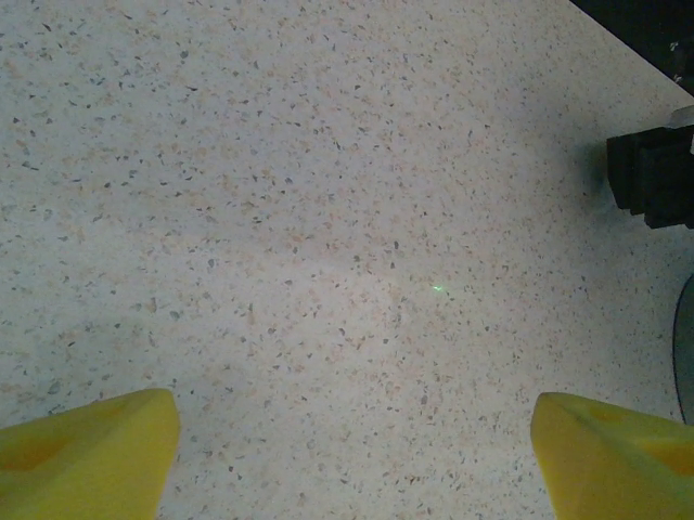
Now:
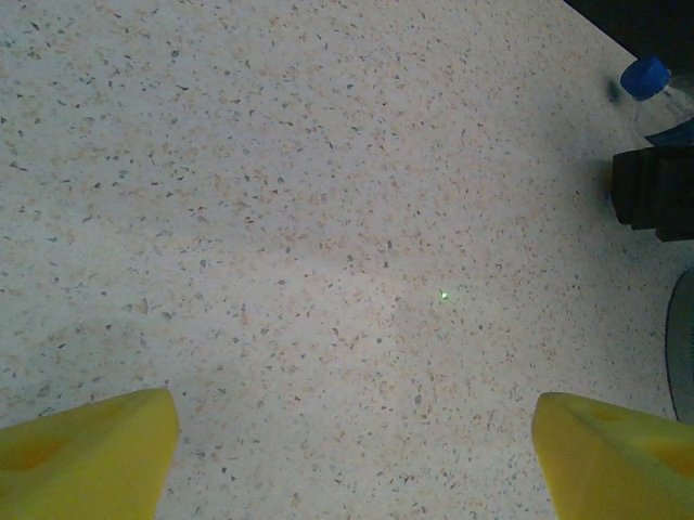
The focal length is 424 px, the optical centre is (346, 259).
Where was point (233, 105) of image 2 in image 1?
[241, 106]
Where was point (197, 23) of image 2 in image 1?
[207, 24]
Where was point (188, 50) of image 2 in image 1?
[197, 51]
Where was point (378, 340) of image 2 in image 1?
[385, 341]
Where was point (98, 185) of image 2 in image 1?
[108, 185]
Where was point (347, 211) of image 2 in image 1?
[354, 212]
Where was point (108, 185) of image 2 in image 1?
[118, 185]
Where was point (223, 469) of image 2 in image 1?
[230, 468]
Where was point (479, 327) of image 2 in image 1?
[486, 328]
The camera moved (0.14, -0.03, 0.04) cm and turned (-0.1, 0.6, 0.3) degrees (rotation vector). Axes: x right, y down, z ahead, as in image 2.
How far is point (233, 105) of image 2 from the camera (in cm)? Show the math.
Match in image 1: (241, 106)
Lens distortion: small
Corrected for the turn = (241, 106) rotated by (0.1, -0.6, -0.3) degrees = (235, 105)
Disparity in x = 235 - 233 = 2 px, too small to triangulate
Depth: about 19.9 cm
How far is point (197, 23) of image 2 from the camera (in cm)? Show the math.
Match in image 1: (207, 24)
Lens distortion: small
Corrected for the turn = (207, 24) rotated by (0.1, -0.6, -0.3) degrees = (201, 23)
Disparity in x = 201 - 197 = 4 px, too small to triangulate
Depth: about 19.7 cm
